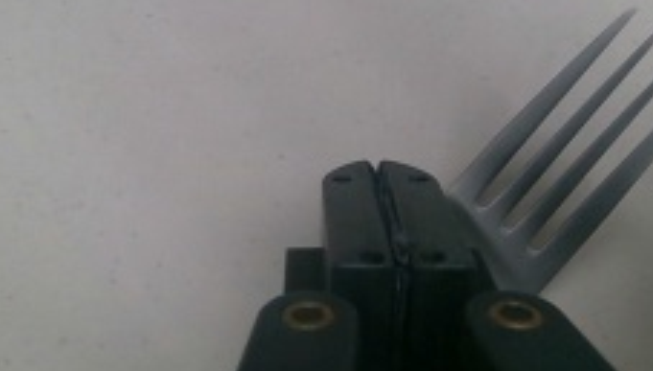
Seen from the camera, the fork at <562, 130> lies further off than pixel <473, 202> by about 0.026 meters.
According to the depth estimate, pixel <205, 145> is 0.121 meters from the camera.
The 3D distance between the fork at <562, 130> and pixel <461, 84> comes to 0.021 meters.
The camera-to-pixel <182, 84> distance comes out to 0.124 meters.
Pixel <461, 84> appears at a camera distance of 0.125 meters.
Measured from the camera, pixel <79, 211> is 0.117 meters away.
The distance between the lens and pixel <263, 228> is 0.116 meters.
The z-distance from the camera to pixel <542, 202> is 0.112 meters.
